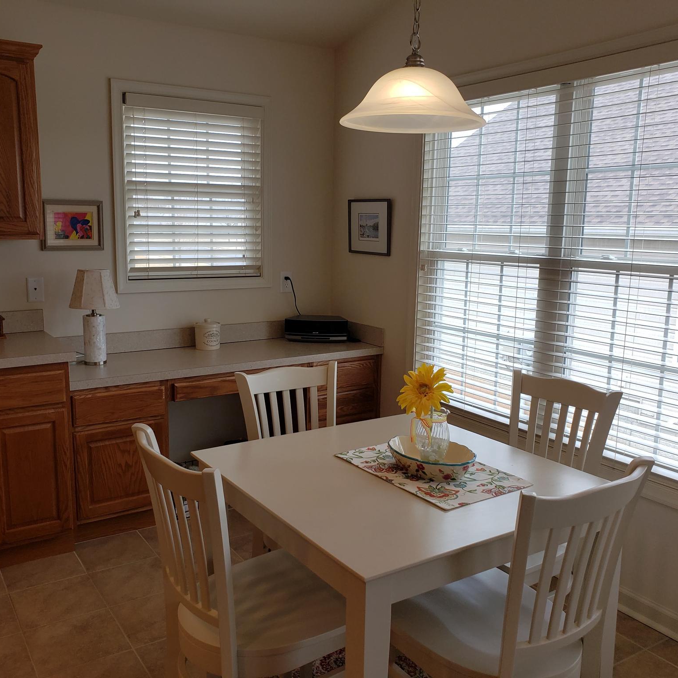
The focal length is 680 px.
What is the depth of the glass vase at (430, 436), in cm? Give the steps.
Endpoints: (433, 409), (433, 462)
Physical size ≈ 15.4 cm
Size in the image = 462 - 409 = 53 px
Distance = focal length × physical size / size in the image = 680 × 15.4 / 53 = 197.6 cm
